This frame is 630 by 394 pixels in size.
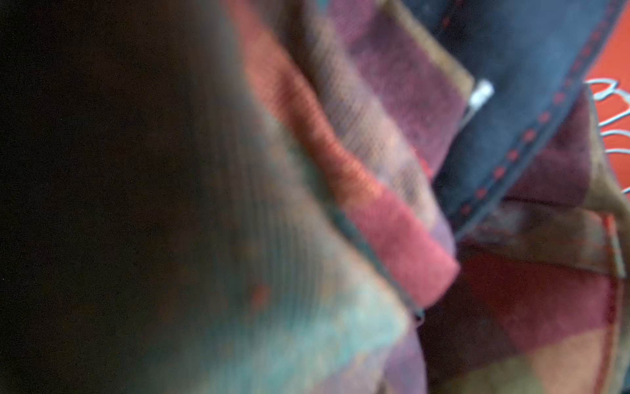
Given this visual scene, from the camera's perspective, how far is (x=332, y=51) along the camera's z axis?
5.2 cm

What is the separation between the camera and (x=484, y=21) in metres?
0.056

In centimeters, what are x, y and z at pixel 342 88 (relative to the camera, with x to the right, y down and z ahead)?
(0.6, -2.3, 5.3)

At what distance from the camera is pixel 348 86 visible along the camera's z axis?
0.053 m

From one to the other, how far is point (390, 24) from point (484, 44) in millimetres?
25

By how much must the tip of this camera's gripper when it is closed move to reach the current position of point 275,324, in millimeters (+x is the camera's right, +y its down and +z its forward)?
(-10, -22, -45)

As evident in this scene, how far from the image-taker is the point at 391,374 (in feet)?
0.226

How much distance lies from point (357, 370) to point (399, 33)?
8.5 centimetres

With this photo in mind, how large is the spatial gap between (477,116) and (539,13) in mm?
25

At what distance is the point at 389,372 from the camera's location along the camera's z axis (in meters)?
0.068

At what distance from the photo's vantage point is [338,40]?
0.052m

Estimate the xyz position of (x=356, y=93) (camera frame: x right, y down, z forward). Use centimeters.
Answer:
(0.9, -2.2, 5.3)

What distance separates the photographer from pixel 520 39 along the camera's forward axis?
0.054m

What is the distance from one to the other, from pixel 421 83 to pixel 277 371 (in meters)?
0.077

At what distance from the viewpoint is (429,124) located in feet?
0.181

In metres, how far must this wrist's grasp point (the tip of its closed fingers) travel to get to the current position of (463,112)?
0.087

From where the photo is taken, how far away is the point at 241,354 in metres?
0.052

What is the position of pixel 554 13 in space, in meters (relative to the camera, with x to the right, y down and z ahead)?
(0.057, -0.040, 0.053)
